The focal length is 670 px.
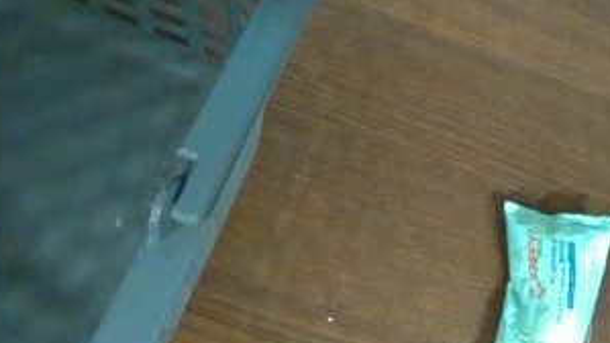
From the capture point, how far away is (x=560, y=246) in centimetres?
46.1

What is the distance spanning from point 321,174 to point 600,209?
22.2cm

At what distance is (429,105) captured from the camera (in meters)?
0.518

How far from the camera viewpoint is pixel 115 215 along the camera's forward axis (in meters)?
0.487

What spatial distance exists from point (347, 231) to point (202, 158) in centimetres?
29.5

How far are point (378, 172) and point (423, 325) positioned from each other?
0.392ft

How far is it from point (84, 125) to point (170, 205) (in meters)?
0.321

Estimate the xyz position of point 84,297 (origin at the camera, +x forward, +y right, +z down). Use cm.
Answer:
(47.1, -14.4, 8.5)

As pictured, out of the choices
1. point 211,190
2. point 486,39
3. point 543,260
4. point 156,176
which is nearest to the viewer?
point 211,190

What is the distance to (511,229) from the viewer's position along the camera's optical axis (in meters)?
0.478

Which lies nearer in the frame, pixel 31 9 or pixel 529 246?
pixel 529 246

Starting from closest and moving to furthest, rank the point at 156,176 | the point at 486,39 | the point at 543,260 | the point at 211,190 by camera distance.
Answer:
the point at 211,190 → the point at 543,260 → the point at 156,176 → the point at 486,39

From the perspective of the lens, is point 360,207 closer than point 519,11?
Yes

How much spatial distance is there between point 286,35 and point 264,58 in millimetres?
12

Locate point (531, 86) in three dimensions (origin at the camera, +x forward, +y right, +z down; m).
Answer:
(0.522, 0.185, -0.070)

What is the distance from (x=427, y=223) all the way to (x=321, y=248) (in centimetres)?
8.1

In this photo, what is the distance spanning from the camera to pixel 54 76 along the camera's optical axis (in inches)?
20.19

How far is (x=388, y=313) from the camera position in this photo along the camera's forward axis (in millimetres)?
476

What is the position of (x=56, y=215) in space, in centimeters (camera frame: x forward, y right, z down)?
(48.6, -16.5, 3.1)

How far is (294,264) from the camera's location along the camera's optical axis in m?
0.485

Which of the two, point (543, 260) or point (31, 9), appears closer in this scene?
point (543, 260)

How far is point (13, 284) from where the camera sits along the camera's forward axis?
47.4 centimetres

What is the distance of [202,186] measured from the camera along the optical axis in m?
0.204
